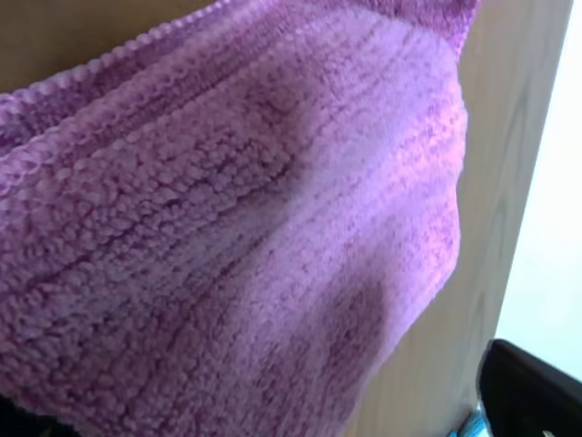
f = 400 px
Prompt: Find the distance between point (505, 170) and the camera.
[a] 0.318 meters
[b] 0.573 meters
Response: a

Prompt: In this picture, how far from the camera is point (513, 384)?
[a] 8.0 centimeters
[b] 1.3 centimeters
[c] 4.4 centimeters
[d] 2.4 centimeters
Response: a

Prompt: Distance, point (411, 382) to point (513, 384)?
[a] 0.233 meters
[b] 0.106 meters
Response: a

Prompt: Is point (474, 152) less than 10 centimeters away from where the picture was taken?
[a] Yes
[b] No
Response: b

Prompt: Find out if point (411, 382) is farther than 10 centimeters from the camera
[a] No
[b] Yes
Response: b

